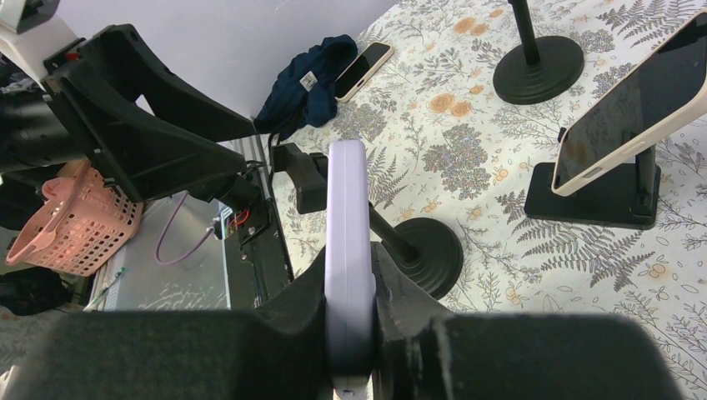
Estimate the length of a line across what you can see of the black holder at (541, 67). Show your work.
Real size ≈ 9.9 cm
Opposite edges: (511, 50), (583, 64)
Size in the image = √((583 − 511)² + (64 − 50)²) = 73 px
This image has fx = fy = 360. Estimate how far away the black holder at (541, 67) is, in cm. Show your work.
Depth = focal length × real size / size in the image = 360 × 9.9 / 73 = 48.8 cm
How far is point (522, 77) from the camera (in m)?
0.480
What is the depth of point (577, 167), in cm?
29.6
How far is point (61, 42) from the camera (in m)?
0.235
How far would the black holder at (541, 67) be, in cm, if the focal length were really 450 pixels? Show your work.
Depth = focal length × real size / size in the image = 450 × 9.9 / 73 = 61.0 cm
